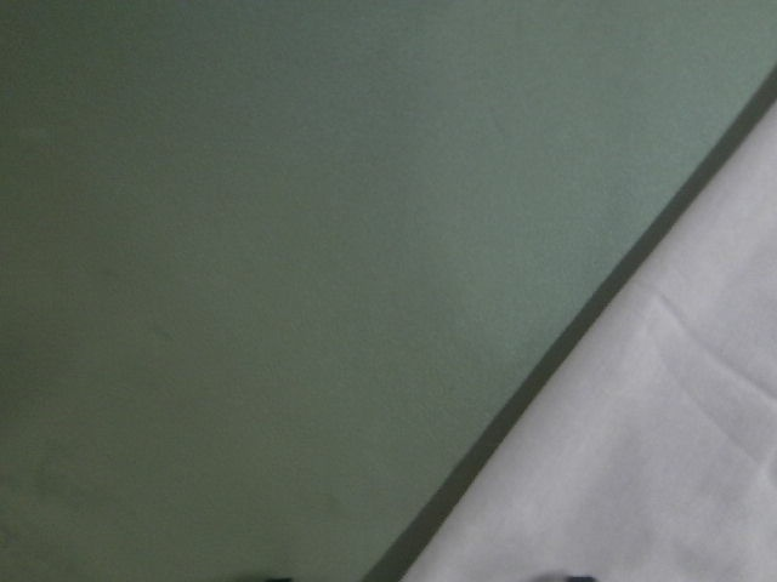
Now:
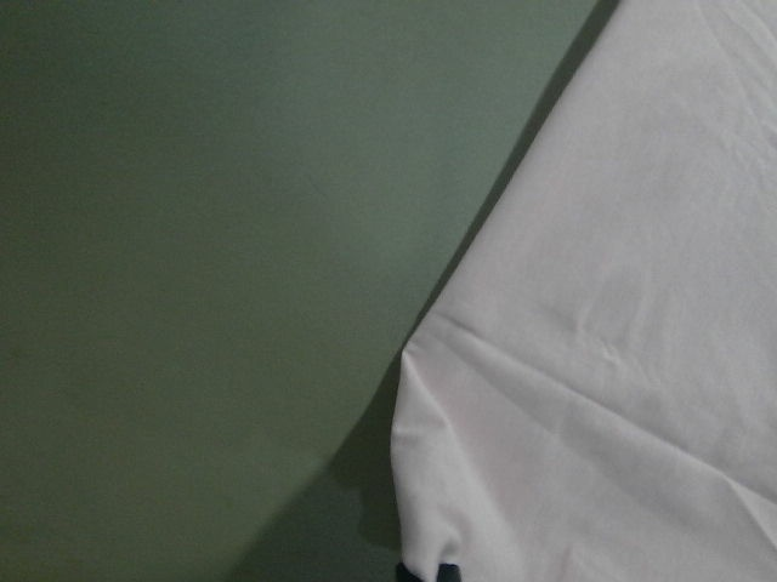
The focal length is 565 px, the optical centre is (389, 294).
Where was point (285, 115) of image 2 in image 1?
[470, 19]
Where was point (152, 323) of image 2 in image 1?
[270, 248]
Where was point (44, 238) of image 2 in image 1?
[159, 124]
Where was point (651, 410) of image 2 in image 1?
out of view
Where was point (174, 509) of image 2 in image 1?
[260, 486]
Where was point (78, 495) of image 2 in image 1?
[147, 446]
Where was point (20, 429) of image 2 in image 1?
[91, 353]
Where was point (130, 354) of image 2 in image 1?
[238, 283]
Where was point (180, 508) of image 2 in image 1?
[267, 486]
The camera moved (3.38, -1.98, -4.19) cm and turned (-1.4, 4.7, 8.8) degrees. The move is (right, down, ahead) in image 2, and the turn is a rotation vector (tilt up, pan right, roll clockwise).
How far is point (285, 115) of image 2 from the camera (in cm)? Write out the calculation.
Same point in image 1: (470, 19)
Lens distortion: small
Corrected for the turn = (470, 19) rotated by (1.4, -4.7, -8.8) degrees = (380, -2)
Shift in y = -2 - 115 = -117 px
Pixels from centre = -2 - 294 = -296 px
Depth = (focal length · move down - pixels from centre · move ahead) / shift = (565 · (-1.98) - (-296) · (-4.19)) / (-117) = (-1118.7 - 1240.24) / (-117) = -2358.94 / (-117) = 20.2 cm
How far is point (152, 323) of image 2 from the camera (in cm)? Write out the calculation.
Same point in image 1: (270, 248)
Lens distortion: small
Corrected for the turn = (270, 248) rotated by (1.4, -4.7, -8.8) degrees = (214, 256)
Shift in y = 256 - 323 = -67 px
Pixels from centre = 256 - 294 = -38 px
Depth = (focal length · move down - pixels from centre · move ahead) / shift = (565 · (-1.98) - (-38) · (-4.19)) / (-67) = (-1118.7 - 159.22) / (-67) = -1277.92 / (-67) = 19.1 cm
